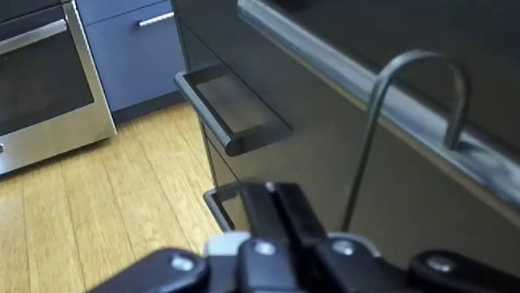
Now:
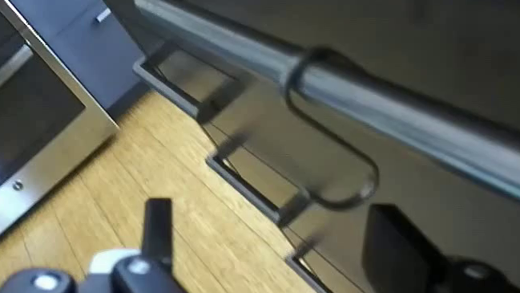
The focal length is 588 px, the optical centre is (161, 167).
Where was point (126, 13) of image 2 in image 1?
[191, 21]
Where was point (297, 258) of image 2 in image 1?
out of view
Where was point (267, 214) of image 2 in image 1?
hidden
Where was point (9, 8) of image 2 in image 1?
out of view
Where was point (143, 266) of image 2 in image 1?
[271, 249]
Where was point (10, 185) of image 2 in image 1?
out of view
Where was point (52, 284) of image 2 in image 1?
moved
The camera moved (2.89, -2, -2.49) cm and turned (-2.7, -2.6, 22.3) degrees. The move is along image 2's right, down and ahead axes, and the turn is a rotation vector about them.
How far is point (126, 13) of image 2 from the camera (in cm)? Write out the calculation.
Match in image 1: (191, 21)
Lens distortion: small
Corrected for the turn = (191, 21) rotated by (2.7, 2.6, -22.3) degrees = (154, -14)
Disparity in x = 154 - 126 = 28 px
Pixels from centre = 154 - 161 = -7 px
Depth = (focal length × move right - pixels from centre × move ahead) / disparity = (588 × 2.89 - (-7) × (-2.49)) / 28 = (1699.32 - 17.43) / 28 = 1681.89 / 28 = 60.1 cm
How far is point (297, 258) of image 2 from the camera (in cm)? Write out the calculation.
Match in image 1: out of view, so can't triangulate
Estimated depth ≈ 82.0 cm
